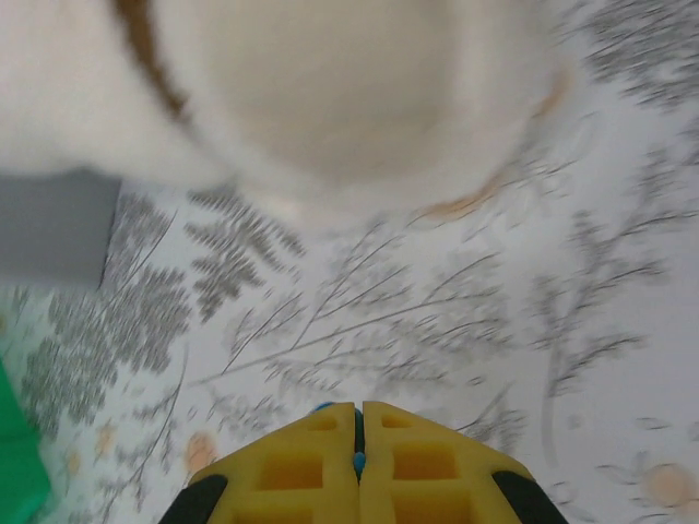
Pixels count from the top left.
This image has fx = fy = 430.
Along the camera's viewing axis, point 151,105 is 13 cm out.
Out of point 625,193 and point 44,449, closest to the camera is point 625,193.
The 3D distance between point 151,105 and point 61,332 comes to 19 cm.
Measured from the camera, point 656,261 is 14 cm away.
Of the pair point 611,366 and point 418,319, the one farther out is point 418,319.
